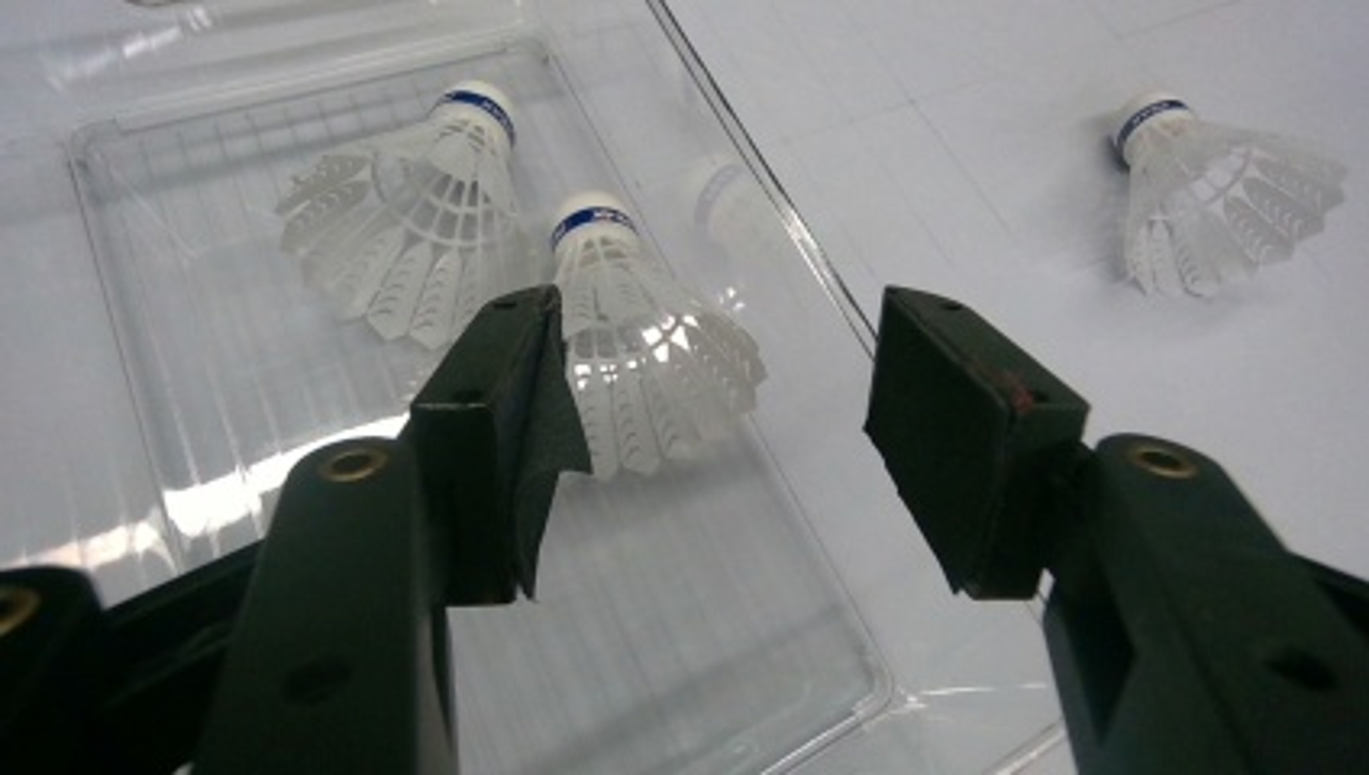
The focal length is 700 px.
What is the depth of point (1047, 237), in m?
0.261
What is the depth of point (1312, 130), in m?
0.310
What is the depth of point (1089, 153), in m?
0.282
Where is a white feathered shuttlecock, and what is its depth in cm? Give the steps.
Position in the image: (1235, 185)
Edge pixels: (1182, 290), (1240, 129)
Apparent size = √((1240 − 1182)² + (290 − 129)²) = 171 px
Real size ≈ 6.0 cm
Distance = focal length × real size ÷ apparent size = 700 × 6.0 ÷ 171 = 24.6 cm
